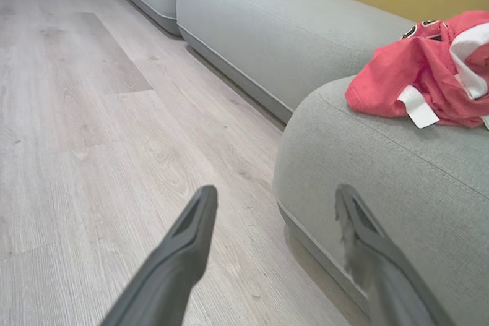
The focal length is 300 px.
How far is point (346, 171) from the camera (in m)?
0.431
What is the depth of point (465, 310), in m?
0.328
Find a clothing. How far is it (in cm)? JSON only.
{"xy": [446, 68], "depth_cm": 36.4}
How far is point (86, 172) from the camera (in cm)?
74.4
